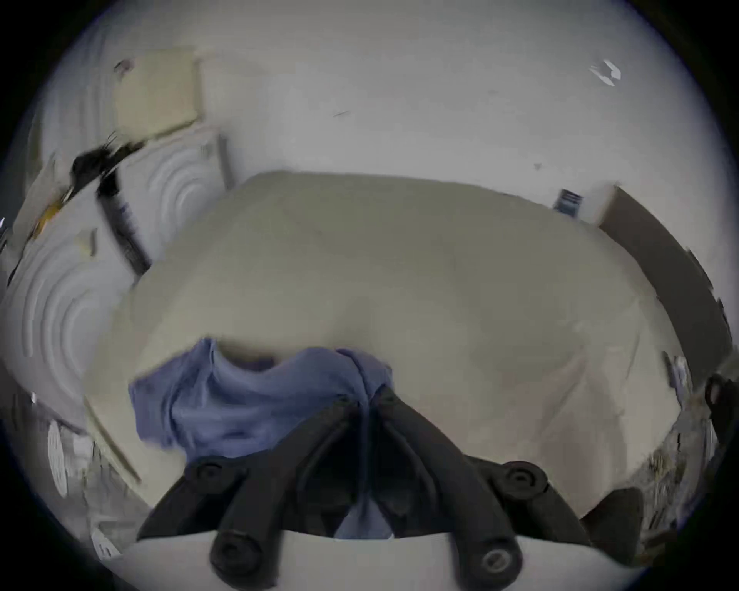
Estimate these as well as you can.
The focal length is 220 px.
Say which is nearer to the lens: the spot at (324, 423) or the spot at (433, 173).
the spot at (324, 423)
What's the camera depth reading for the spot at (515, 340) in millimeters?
about 327 mm
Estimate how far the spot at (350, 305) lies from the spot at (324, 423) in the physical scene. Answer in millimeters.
about 302 mm
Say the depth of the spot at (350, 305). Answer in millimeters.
about 375 mm
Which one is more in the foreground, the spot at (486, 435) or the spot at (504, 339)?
the spot at (486, 435)
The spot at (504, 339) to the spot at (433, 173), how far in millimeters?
about 841 mm
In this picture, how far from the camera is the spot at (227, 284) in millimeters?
about 405 mm
